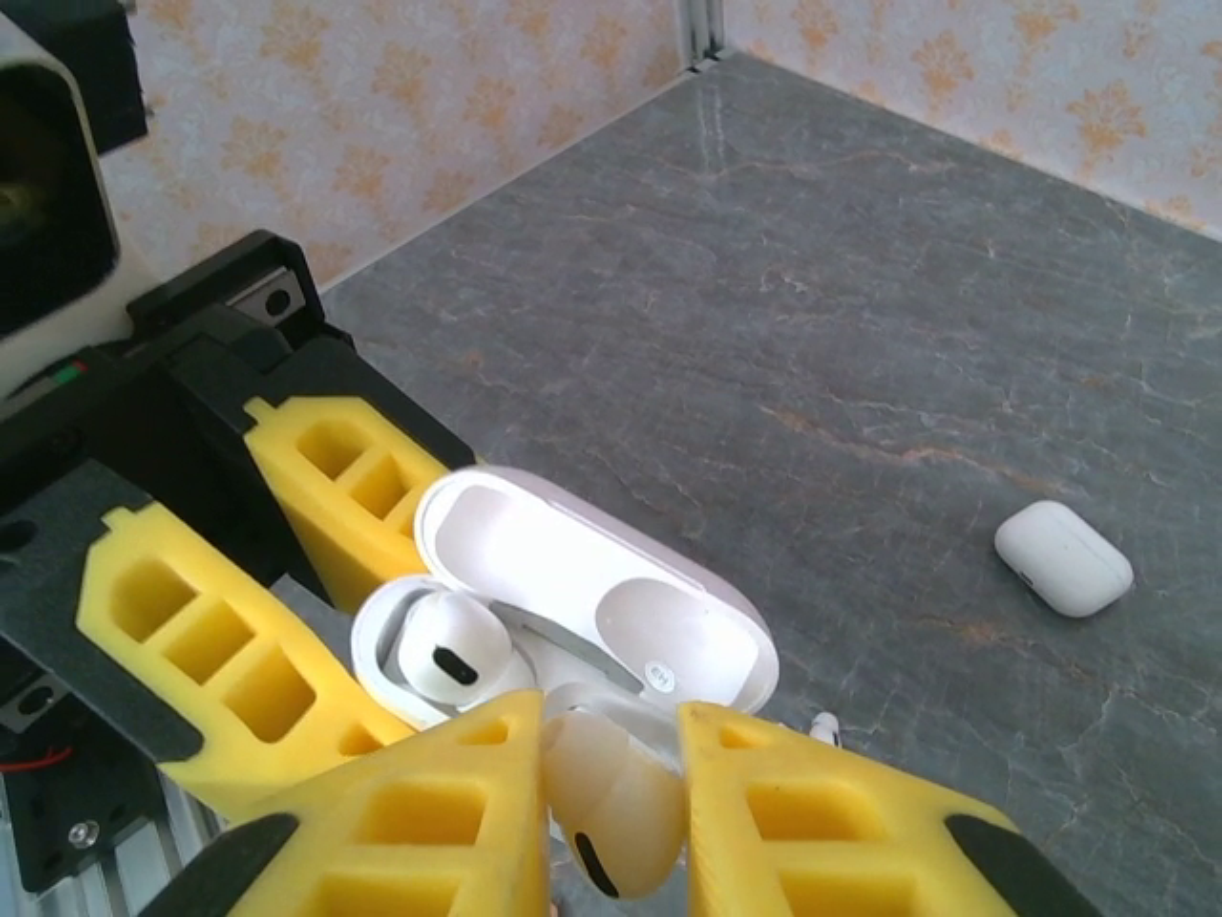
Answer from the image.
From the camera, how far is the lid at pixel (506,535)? 11.4 centimeters
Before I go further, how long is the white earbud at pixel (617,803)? 2.1 centimeters
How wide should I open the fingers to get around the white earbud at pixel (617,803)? 1.3 centimeters
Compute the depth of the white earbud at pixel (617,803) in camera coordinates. 8.4 centimeters
